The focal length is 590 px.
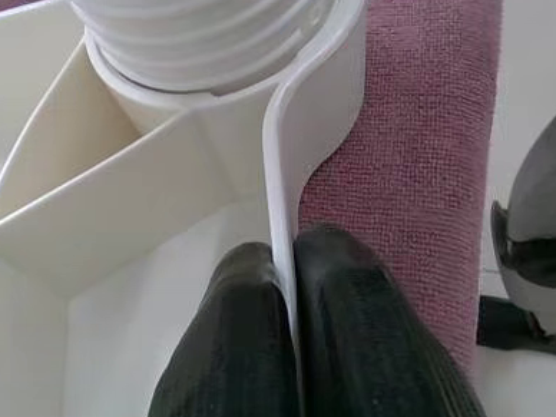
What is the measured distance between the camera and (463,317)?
0.408ft

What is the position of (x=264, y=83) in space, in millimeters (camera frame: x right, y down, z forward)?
(-3, -24, 112)

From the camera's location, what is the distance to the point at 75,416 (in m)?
0.137

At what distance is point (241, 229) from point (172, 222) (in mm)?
17

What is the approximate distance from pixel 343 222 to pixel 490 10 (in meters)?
0.074

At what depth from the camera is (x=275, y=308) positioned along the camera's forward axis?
0.071 meters

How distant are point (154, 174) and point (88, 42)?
0.031m

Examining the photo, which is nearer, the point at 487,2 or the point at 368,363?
the point at 368,363

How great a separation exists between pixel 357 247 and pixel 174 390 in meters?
0.032

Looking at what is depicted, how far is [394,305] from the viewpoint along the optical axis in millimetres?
69

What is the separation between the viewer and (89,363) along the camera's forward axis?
142 millimetres

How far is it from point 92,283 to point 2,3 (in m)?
0.125

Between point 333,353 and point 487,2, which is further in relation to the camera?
point 487,2

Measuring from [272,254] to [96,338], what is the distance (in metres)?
0.077

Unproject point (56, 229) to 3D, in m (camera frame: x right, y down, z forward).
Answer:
(-0.050, 0.005, 0.128)

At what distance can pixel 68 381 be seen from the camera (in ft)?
0.463

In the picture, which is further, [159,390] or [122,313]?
[122,313]

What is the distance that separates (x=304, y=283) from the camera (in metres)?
0.078

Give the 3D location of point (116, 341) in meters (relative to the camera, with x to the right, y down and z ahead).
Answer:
(-0.040, 0.033, 0.142)

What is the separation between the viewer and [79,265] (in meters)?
0.141

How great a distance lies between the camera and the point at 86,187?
0.403ft
